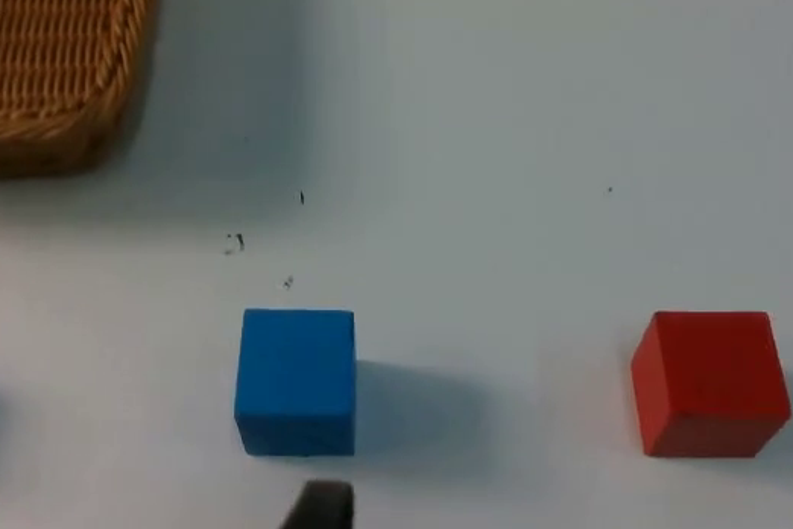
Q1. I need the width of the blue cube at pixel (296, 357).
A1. 5.0 cm

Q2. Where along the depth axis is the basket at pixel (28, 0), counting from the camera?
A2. 58.2 cm

